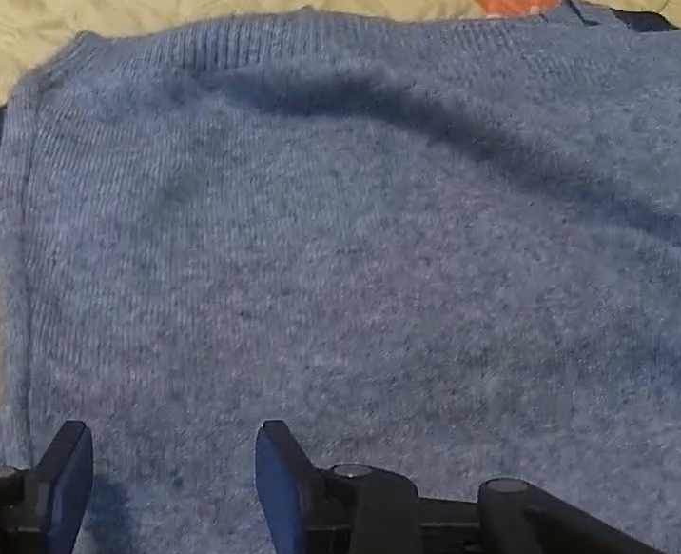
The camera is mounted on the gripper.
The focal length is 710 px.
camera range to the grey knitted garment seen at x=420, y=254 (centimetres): 21.7
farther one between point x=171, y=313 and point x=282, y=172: point x=282, y=172
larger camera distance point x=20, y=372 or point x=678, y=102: point x=678, y=102
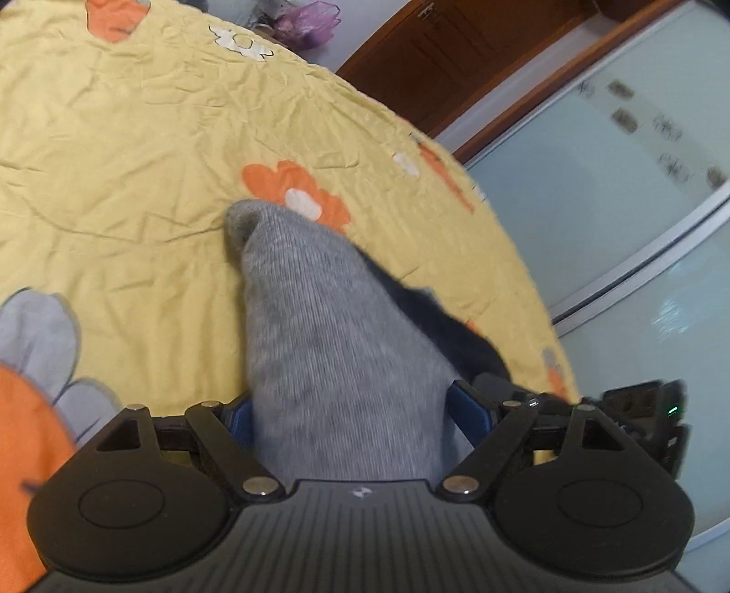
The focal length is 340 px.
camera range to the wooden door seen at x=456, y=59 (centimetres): 183.0
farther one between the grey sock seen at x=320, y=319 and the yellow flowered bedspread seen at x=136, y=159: yellow flowered bedspread
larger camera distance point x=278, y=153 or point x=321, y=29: point x=321, y=29
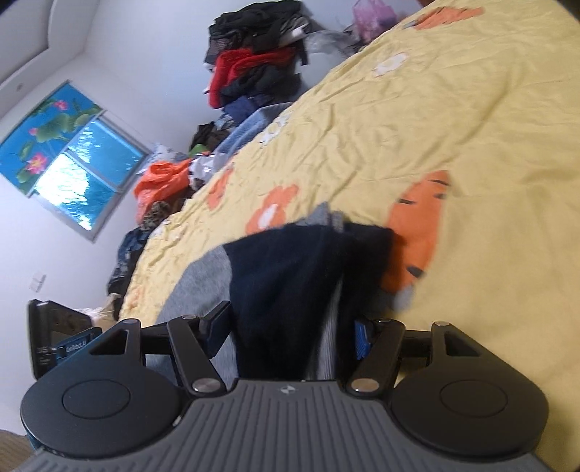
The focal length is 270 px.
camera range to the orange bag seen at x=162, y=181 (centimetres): 107.7
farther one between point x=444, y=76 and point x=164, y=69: point x=164, y=69
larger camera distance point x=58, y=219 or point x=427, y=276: point x=58, y=219
